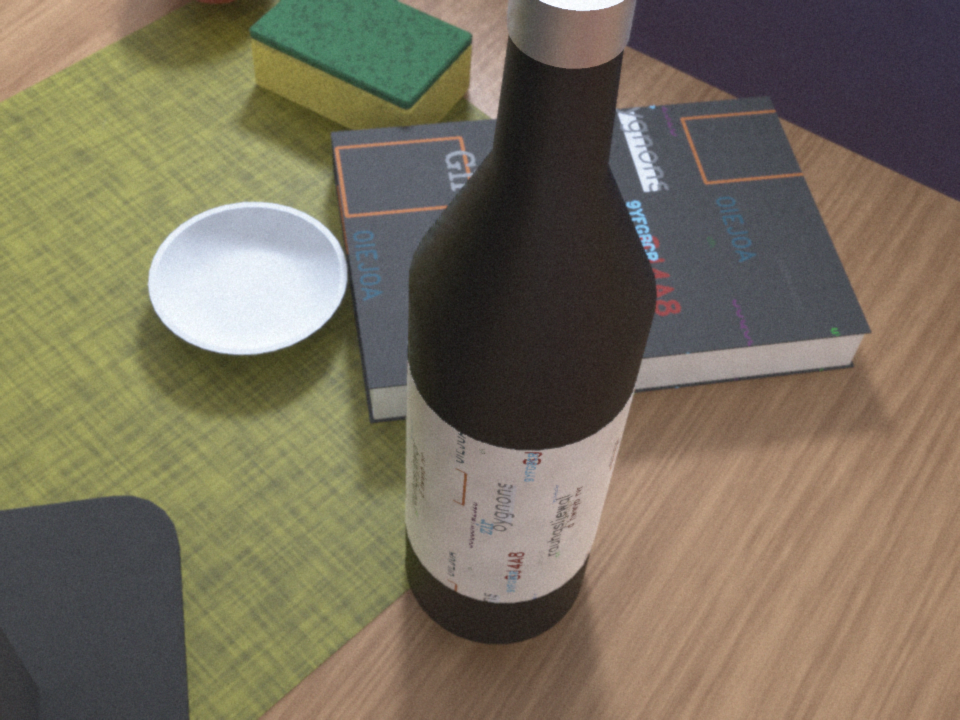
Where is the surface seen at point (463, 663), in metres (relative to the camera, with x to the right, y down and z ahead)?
(-0.007, 0.122, 0.512)

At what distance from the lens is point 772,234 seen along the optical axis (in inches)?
24.33

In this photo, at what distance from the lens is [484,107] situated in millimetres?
701

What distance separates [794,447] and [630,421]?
75 mm

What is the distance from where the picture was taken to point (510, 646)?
1.698ft

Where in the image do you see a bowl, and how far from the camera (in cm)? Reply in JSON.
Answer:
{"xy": [247, 278], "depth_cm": 61.6}

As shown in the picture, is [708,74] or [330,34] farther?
[708,74]

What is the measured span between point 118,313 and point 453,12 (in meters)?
0.278

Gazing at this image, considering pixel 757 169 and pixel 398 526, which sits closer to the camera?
pixel 398 526

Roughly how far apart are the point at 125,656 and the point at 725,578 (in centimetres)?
24.7

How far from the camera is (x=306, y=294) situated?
61.2 cm

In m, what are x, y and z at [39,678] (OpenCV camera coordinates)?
(-0.169, 0.122, 0.488)

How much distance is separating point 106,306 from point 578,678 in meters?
0.282

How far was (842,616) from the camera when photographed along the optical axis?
533 millimetres

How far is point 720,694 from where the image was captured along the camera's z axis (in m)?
0.510

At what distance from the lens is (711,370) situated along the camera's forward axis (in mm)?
592

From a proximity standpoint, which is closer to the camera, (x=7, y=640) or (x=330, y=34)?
(x=7, y=640)

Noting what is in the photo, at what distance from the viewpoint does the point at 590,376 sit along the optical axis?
0.369 metres
